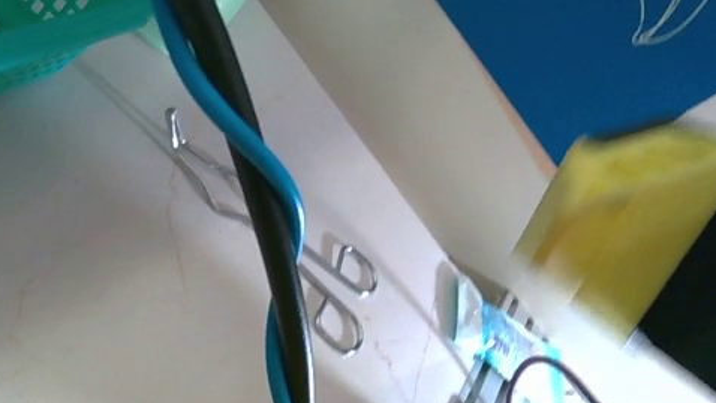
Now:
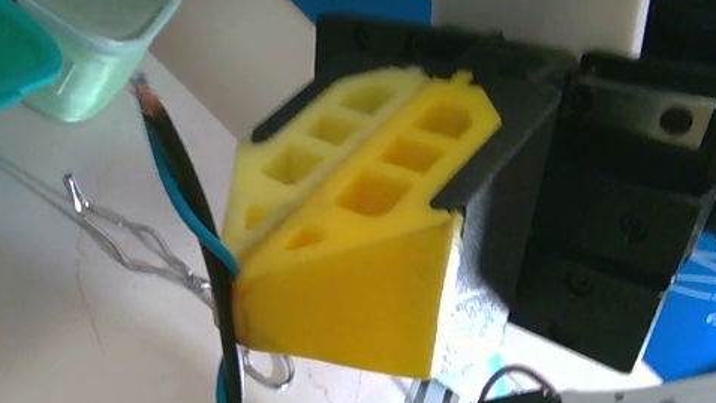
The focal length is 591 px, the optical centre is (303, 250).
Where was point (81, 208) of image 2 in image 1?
[178, 145]
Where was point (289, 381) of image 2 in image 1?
[357, 348]
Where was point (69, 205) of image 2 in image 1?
[166, 140]
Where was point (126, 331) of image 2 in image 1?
[209, 274]
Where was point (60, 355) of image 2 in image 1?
[146, 288]
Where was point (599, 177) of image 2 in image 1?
moved
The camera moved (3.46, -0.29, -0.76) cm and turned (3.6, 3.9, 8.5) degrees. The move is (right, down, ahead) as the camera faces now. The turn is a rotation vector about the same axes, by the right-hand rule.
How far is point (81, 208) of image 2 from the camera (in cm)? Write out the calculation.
Match in image 1: (178, 145)
Lens distortion: small
Without the rotation = (178, 145) rotated by (-3.6, -3.9, -8.5) degrees = (125, 204)
Disparity in x = 125 - 81 = 44 px
Pixels from centre = 125 - 303 = -178 px
Depth = (focal length * move right - pixels from centre * move ahead) / disparity = (591 * 3.46 - (-178) * (-0.76)) / 44 = (2044.86 - 135.28) / 44 = 1909.58 / 44 = 43.4 cm
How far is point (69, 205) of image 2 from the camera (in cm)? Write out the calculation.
Match in image 1: (166, 140)
Lens distortion: small
Without the rotation = (166, 140) rotated by (-3.6, -3.9, -8.5) degrees = (112, 201)
Disparity in x = 112 - 69 = 43 px
Pixels from centre = 112 - 303 = -191 px
Depth = (focal length * move right - pixels from centre * move ahead) / disparity = (591 * 3.46 - (-191) * (-0.76)) / 43 = (2044.86 - 145.16) / 43 = 1899.7 / 43 = 44.2 cm
